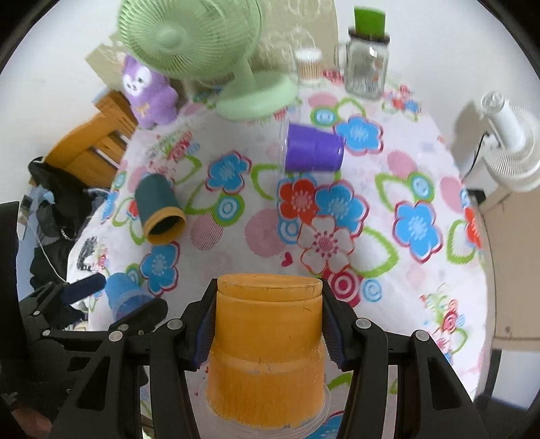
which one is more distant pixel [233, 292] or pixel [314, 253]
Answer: pixel [314, 253]
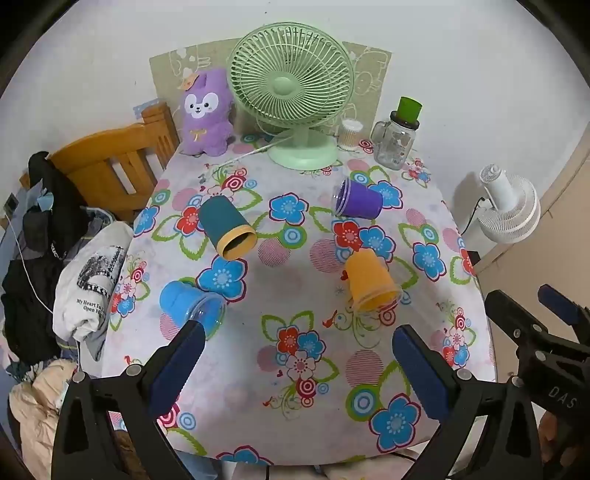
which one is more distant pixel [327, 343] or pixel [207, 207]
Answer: pixel [207, 207]
